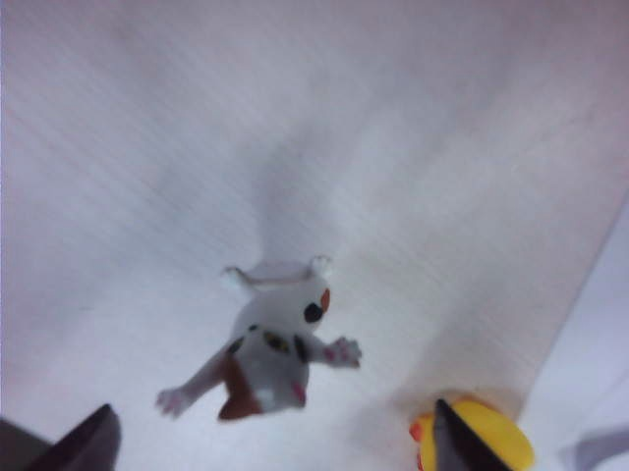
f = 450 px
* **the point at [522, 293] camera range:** 148 millimetres
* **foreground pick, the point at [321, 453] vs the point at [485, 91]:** the point at [485, 91]
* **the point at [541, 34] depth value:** 121 millimetres
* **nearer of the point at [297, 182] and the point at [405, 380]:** the point at [297, 182]
